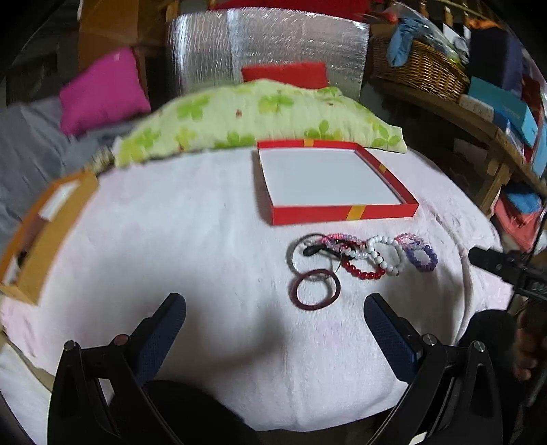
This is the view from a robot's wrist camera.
Between point column 117, row 131 and the pale pink cloth seen at column 171, row 240, which is at greater depth?
Point column 117, row 131.
Depth reading at point column 202, row 109? A rough figure will do.
18 inches.
Looking at this photo, what's the depth of point column 447, row 164? A rough figure will do.
27 inches.
i need the depth for point column 262, row 74
A rough figure will do.
31 inches.
